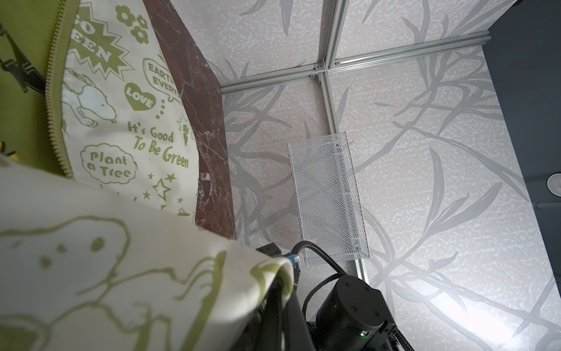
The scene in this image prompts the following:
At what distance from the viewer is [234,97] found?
2.641ft

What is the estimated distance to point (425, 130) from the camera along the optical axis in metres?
0.74

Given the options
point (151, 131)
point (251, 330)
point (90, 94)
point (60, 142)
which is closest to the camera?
point (251, 330)

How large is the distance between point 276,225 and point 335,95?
0.49 metres

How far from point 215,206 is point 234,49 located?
17.64 inches

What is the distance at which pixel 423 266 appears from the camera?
669 millimetres

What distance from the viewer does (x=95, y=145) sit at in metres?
0.19

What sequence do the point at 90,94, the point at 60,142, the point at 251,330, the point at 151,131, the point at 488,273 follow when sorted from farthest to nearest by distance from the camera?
the point at 488,273, the point at 151,131, the point at 90,94, the point at 60,142, the point at 251,330

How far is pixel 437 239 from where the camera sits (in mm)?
678

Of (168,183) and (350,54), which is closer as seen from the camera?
(168,183)

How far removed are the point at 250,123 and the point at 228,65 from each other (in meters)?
0.19

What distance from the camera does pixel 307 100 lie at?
78.0cm

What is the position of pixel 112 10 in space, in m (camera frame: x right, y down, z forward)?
(-0.169, -0.155, 0.218)

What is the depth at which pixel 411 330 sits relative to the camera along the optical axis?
64.2cm

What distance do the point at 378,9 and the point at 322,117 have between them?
31.8cm

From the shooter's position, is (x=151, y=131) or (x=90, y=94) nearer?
(x=90, y=94)

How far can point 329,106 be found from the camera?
742 millimetres

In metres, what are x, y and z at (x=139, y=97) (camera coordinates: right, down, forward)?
(-0.150, -0.079, 0.230)

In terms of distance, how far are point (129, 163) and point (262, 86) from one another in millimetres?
659

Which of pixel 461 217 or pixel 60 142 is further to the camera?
pixel 461 217

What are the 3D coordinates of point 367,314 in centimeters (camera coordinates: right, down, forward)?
(9.0, 13.4, 21.7)

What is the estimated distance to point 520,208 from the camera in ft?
2.19

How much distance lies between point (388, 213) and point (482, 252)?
30.2 centimetres
